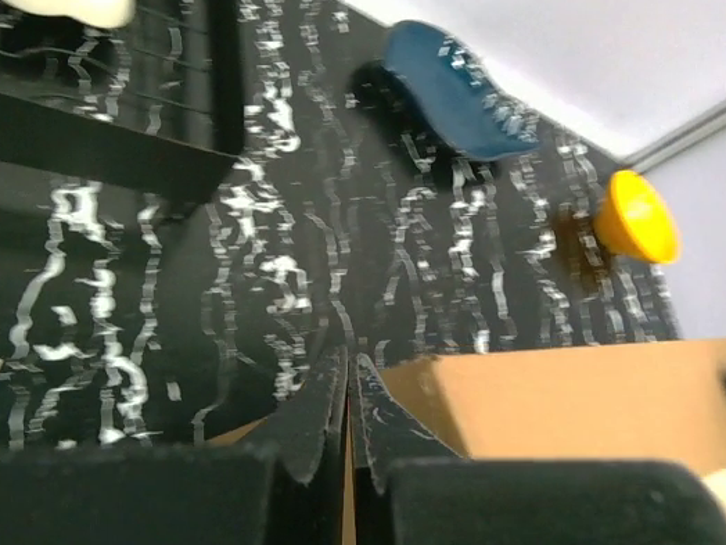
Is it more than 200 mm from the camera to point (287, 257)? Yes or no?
yes
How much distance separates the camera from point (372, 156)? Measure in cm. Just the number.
47.9
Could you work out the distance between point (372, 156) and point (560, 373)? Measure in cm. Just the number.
32.4
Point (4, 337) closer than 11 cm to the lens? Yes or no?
no
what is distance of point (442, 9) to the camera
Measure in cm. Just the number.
60.1
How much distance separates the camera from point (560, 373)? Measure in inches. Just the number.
7.6
